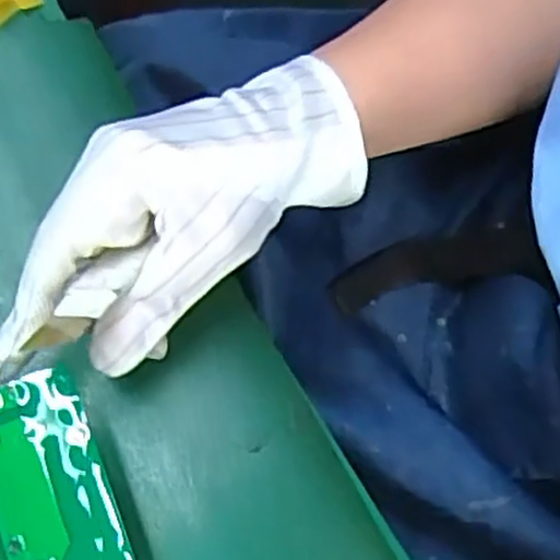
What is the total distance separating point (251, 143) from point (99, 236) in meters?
0.067

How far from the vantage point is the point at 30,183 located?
1.153 feet

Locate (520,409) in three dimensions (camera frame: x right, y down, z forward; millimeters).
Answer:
(122, 67, 426)

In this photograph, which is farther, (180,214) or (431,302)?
(431,302)

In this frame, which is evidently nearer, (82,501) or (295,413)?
(82,501)

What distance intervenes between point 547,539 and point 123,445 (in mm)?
228

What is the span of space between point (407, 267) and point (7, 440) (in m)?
0.276

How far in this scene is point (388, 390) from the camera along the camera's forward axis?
0.443 meters

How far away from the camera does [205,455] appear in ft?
1.073

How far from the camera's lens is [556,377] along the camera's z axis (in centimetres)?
41.2

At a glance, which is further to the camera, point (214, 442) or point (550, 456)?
point (550, 456)

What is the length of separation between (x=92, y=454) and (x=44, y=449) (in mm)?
16

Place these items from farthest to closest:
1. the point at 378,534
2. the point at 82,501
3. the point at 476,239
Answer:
the point at 476,239, the point at 378,534, the point at 82,501

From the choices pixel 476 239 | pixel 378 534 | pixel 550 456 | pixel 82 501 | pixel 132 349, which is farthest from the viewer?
pixel 476 239

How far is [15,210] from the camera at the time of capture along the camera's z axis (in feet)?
1.146

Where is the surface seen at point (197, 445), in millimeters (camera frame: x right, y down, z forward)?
(-34, 68, 327)

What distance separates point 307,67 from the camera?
340 millimetres

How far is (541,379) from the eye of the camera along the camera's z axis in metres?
0.415

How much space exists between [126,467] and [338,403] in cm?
14.5

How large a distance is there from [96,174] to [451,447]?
247mm

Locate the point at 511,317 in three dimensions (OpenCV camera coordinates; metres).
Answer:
(0.119, 0.020, 0.437)

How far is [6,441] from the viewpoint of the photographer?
10.52 inches

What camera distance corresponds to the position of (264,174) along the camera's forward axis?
0.307 metres
